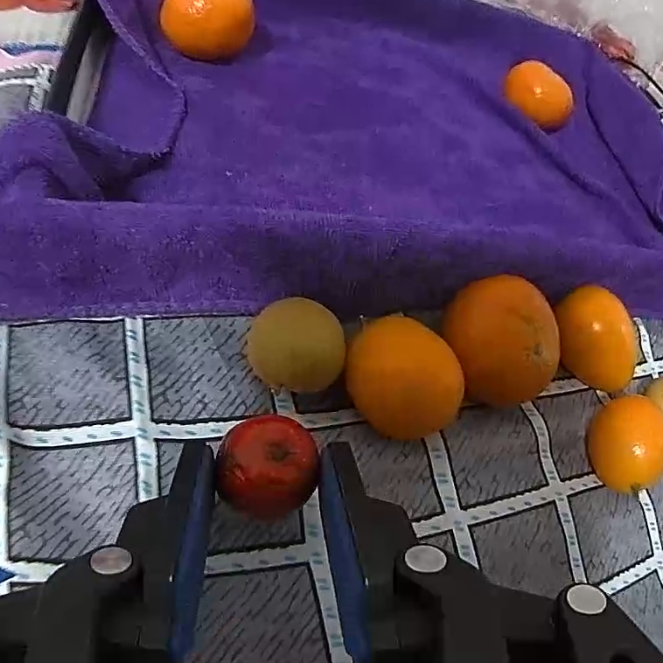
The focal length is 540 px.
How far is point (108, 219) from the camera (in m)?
0.13
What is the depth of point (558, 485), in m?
0.15
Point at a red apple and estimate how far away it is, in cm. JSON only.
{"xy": [266, 462], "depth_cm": 10.8}
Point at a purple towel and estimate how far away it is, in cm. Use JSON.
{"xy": [359, 165], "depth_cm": 20.8}
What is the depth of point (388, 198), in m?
0.20
